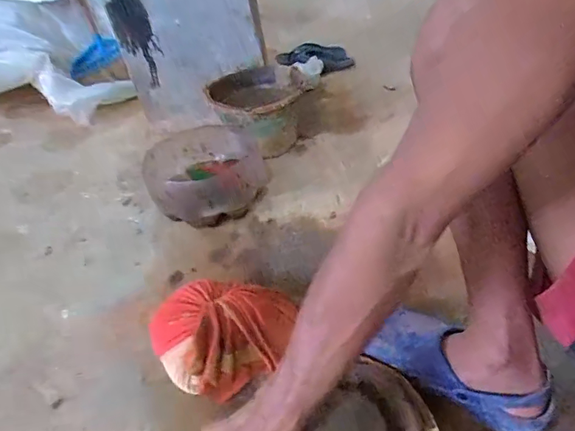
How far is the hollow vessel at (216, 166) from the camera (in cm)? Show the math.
Edges: (142, 175), (269, 175)
Physical size: about 28.4 cm
Size in the image = 269 - 142 = 127 px
Focal length: about 430 px
Distance = focal length * physical size / size in the image = 430 * 28.4 / 127 = 96.2 cm
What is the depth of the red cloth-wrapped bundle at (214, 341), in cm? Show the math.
Edges: (148, 326), (293, 326)
Physical size: about 21.6 cm
Size in the image = 293 - 148 = 145 px
Distance = focal length * physical size / size in the image = 430 * 21.6 / 145 = 64.1 cm
